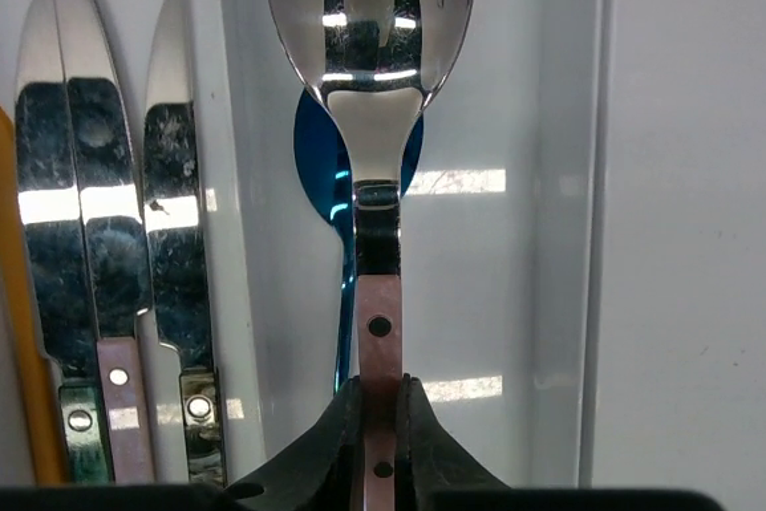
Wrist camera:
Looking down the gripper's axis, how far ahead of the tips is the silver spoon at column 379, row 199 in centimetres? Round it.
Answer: 2 centimeters
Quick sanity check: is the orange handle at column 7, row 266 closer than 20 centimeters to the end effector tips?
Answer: yes
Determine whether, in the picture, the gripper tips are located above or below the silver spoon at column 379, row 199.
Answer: below
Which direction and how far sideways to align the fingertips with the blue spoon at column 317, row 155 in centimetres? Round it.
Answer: left: 2 centimeters
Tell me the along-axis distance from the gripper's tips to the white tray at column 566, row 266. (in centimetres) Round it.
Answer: 6 centimeters
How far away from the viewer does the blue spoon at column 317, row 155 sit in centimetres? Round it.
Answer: 16 centimeters
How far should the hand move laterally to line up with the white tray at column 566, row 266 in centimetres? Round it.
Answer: right: 6 centimeters
